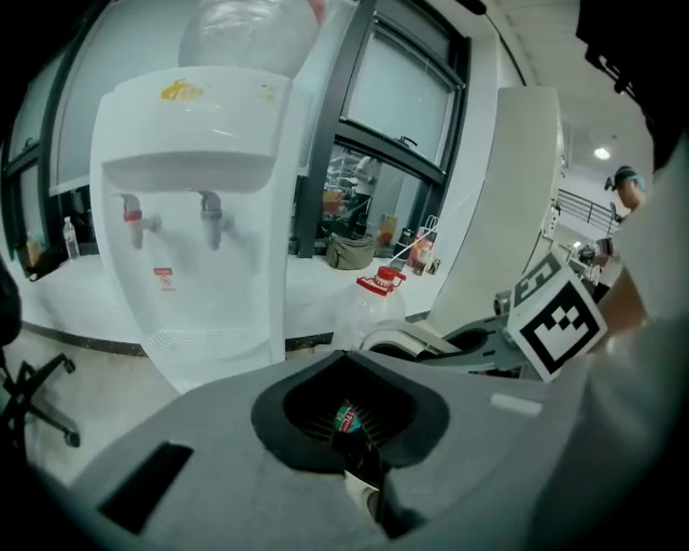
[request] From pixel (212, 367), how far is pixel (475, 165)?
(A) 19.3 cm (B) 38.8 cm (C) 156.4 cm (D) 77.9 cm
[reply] C
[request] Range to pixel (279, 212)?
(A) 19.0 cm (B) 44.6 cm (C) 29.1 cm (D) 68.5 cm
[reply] A
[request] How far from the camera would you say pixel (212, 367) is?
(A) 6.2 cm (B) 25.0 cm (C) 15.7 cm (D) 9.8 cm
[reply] B
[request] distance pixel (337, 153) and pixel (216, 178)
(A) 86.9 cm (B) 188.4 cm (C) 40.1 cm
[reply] A
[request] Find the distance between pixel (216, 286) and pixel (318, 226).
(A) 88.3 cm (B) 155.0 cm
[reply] A
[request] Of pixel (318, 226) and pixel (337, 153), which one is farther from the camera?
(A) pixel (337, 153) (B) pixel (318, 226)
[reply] B
